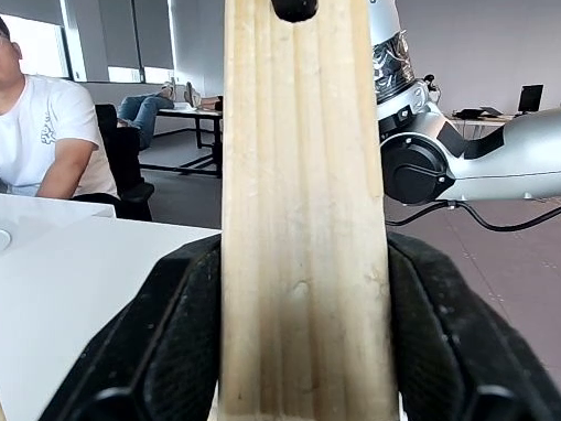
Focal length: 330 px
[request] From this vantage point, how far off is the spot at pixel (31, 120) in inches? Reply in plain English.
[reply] Around 43.5 inches.
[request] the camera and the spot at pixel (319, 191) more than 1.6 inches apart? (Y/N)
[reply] Y
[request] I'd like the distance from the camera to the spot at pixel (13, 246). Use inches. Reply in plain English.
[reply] Close to 25.4 inches.
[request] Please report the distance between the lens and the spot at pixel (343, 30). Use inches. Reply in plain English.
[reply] I'd estimate 3.3 inches.
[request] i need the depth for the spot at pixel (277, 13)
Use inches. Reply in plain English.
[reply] That's 3.3 inches.
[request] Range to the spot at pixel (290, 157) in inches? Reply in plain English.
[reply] Its depth is about 3.1 inches.
